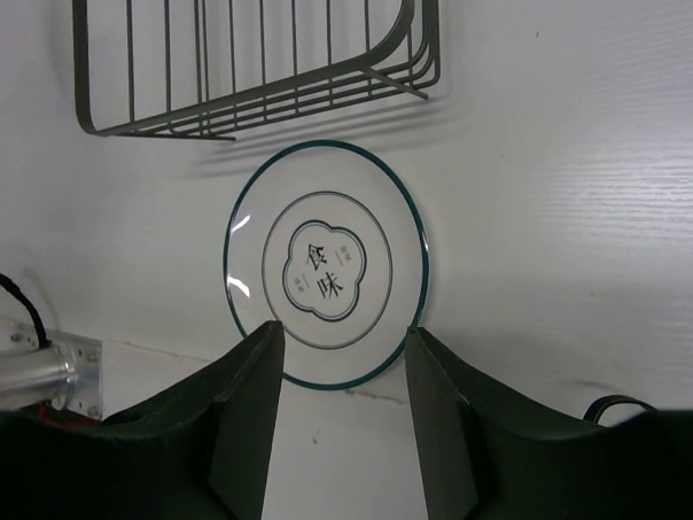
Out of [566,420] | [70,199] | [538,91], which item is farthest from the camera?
[70,199]

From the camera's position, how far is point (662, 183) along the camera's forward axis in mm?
228

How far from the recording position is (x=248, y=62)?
375mm

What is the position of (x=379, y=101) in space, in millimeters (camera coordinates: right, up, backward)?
(22, 109, -312)

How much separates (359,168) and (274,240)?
9.3cm

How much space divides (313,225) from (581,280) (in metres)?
0.183

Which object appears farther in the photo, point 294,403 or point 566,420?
point 294,403

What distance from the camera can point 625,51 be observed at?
236 mm

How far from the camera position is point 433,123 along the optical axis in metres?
0.292

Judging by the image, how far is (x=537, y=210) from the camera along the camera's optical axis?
260 mm

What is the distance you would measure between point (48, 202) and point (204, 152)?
28.4 cm

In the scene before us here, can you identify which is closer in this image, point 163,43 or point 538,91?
point 538,91

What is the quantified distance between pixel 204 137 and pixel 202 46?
0.321ft

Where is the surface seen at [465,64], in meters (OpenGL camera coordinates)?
(0.074, 0.121, -0.281)

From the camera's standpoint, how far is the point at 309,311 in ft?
1.122

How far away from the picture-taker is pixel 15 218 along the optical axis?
0.601m

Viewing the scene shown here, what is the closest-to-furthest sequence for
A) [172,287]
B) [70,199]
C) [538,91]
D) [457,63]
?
[538,91], [457,63], [172,287], [70,199]

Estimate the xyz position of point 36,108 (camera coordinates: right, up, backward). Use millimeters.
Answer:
(-389, 189, -564)

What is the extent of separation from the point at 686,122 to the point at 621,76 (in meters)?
0.040

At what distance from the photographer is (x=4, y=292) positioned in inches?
24.75

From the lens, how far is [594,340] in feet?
0.802

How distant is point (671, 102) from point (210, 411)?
0.262 metres

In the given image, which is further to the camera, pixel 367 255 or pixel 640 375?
pixel 367 255
